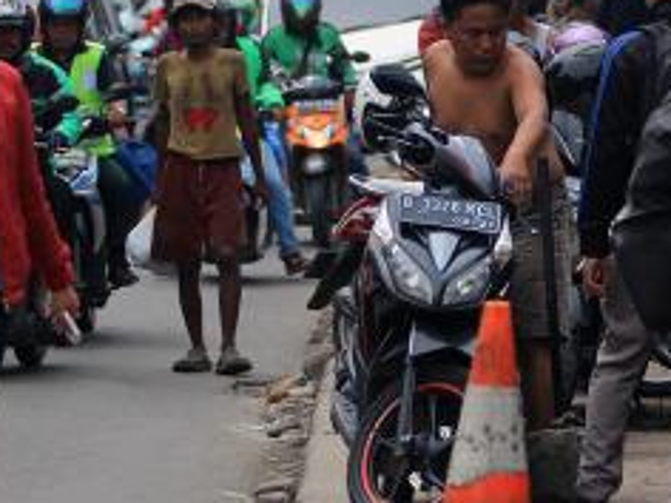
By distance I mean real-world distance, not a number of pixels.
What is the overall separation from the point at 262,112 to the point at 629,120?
1048 centimetres

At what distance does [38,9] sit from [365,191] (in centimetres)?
652

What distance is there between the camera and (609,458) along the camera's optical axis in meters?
10.6

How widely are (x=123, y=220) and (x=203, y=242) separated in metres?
1.62

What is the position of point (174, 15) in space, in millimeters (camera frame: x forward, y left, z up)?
(15748, 757, 1114)

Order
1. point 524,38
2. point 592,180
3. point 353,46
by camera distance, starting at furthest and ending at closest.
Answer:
point 353,46, point 524,38, point 592,180

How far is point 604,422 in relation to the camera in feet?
34.5

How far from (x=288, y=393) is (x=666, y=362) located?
198 cm

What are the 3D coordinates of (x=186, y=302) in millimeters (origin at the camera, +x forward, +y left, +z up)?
(15478, 693, -238)

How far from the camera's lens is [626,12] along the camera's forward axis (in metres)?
22.7

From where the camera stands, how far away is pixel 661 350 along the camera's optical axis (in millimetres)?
13164

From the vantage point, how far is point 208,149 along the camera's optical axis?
1551 cm

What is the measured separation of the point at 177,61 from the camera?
1559cm

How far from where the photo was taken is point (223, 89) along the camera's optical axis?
15.5 meters

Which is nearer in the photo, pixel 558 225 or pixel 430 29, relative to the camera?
pixel 558 225

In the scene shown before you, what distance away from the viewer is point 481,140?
10.9 metres

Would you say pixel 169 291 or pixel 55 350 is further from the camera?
pixel 169 291

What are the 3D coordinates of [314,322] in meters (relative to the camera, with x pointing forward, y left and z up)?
(17.82, 0.11, -0.38)

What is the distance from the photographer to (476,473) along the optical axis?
23.6 ft

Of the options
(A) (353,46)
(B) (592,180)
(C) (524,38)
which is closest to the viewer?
(B) (592,180)

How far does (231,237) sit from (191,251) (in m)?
0.20

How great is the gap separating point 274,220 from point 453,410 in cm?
991

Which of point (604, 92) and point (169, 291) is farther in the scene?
point (169, 291)
